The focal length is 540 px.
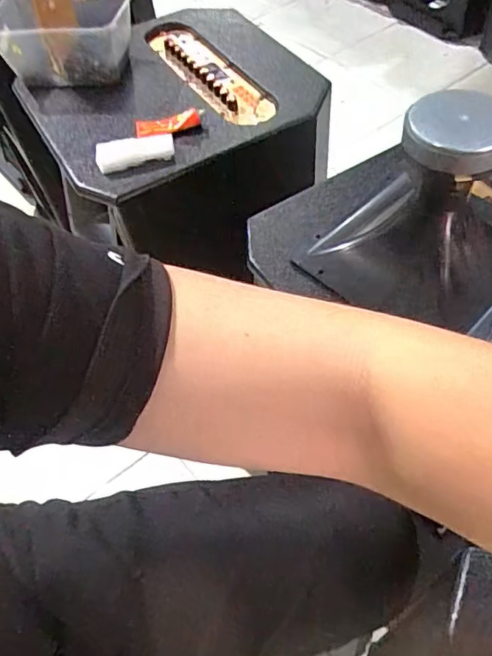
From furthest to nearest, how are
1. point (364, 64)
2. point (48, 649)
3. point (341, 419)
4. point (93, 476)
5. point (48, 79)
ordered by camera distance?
point (364, 64)
point (93, 476)
point (48, 79)
point (48, 649)
point (341, 419)

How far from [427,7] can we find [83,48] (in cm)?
146.9

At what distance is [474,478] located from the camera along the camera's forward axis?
0.189m

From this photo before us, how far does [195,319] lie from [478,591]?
0.440 metres

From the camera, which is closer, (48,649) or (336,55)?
(48,649)

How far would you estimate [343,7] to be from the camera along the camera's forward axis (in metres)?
1.646

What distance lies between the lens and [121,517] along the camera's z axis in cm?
51.0

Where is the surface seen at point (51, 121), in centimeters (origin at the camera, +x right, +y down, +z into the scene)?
(-24.4, -25.9, 67.2)

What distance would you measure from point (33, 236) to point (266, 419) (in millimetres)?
116

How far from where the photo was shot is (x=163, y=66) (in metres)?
0.742

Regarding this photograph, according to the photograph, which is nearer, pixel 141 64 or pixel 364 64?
pixel 141 64

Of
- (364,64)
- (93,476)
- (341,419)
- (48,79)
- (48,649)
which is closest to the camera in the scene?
(341,419)

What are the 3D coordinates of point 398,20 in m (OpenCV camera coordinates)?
(0.498, -1.009, 1.707)

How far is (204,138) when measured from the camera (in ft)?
2.063

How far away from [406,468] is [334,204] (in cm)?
39.2

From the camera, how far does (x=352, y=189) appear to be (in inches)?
22.23

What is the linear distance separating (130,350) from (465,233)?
0.341 meters

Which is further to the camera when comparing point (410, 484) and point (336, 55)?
point (336, 55)

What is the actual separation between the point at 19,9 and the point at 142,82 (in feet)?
0.581

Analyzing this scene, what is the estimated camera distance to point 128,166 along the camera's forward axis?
2.009 feet

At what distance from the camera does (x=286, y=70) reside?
706 mm

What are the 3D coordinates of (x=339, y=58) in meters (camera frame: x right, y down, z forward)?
(0.297, -0.853, 1.661)

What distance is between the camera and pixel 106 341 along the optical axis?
0.680ft
